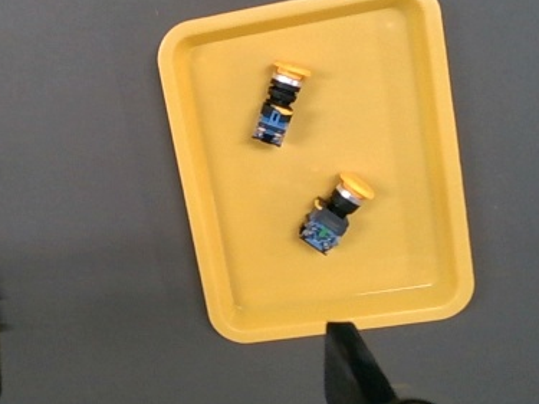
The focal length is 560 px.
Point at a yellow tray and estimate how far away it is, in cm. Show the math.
Position in the image: (374, 118)
Opposite edges: (184, 191), (456, 142)
Size in pixels = sqrt((456 - 184)^2 + (191 - 142)^2) = 276 px
Physical size ≈ 26.3 cm
Depth = focal length * physical size / size in pixels = 560 * 26.3 / 276 = 53.4 cm
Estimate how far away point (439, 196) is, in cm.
54.6
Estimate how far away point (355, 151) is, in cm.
55.7
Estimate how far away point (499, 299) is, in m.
0.56
